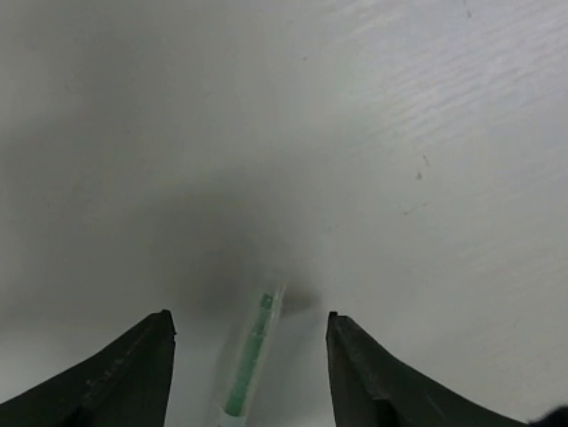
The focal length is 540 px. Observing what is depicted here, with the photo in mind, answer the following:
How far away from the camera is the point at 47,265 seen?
0.483 ft

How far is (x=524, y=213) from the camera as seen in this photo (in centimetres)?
15.4

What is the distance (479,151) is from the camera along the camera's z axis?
0.472ft

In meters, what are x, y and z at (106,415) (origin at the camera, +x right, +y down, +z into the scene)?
(-0.030, 0.034, 0.088)

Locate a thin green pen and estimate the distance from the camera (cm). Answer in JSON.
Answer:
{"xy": [238, 415], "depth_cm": 17.8}

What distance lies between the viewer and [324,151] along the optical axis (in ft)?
0.459

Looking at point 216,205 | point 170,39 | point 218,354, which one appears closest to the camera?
point 170,39

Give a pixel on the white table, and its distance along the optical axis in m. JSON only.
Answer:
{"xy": [487, 92], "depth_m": 0.137}

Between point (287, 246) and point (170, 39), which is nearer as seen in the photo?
point (170, 39)

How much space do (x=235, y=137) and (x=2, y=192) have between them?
0.061 m

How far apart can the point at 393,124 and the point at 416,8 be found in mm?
27

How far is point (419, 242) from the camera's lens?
15.5cm

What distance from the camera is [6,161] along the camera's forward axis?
132 mm

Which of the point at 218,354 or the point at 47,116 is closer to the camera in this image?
the point at 47,116

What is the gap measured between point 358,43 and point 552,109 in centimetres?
5.4

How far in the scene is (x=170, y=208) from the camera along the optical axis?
14.3 centimetres

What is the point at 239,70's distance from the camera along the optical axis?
0.128 m

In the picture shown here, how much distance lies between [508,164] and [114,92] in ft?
0.337

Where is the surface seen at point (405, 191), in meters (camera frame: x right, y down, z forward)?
(0.033, -0.006, 0.147)
